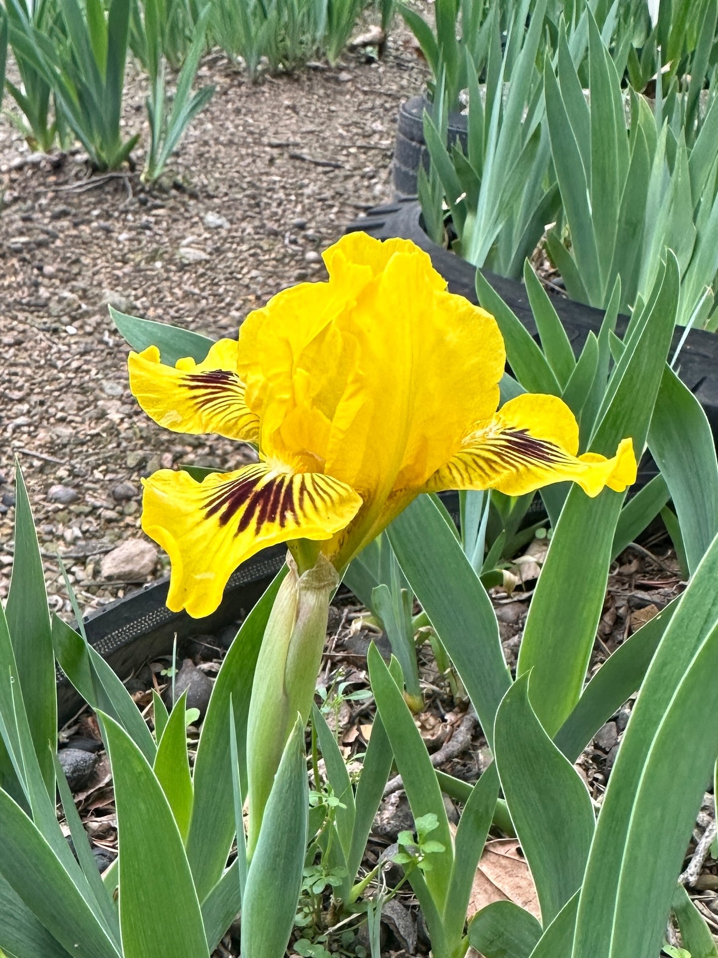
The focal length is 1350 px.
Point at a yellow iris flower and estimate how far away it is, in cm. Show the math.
Location: (348, 420)
Opposite edges: (144, 482), (562, 401)
Apparent size = sqrt((562 - 144)^2 + (482 - 401)^2) = 426 px
Actual size ≈ 7.5 cm
Depth = focal length * actual size / apparent size = 1350 * 7.5 / 426 = 23.8 cm
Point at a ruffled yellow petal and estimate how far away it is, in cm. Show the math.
Location: (369, 374)
Opposite edges: (332, 555), (401, 241)
Apparent size = sqrt((401 - 332)^2 + (555 - 241)^2) = 321 px
Actual size ≈ 5.6 cm
Depth = focal length * actual size / apparent size = 1350 * 5.6 / 321 = 23.6 cm
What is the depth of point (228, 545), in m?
0.223
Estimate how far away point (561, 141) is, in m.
0.448
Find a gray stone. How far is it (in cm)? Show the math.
Location: (194, 687)
Opposite edges: (184, 661), (204, 716)
Apparent size = sqrt((204 - 184)^2 + (716 - 661)^2) = 59 px
Actual size ≈ 1.7 cm
Depth = focal length * actual size / apparent size = 1350 * 1.7 / 59 = 38.9 cm
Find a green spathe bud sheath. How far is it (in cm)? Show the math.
Location: (284, 677)
Opposite edges: (247, 852), (319, 557)
Apparent size = sqrt((319 - 247)^2 + (852 - 557)^2) = 304 px
Actual size ≈ 5.5 cm
Depth = focal length * actual size / apparent size = 1350 * 5.5 / 304 = 24.4 cm
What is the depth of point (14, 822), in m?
0.246
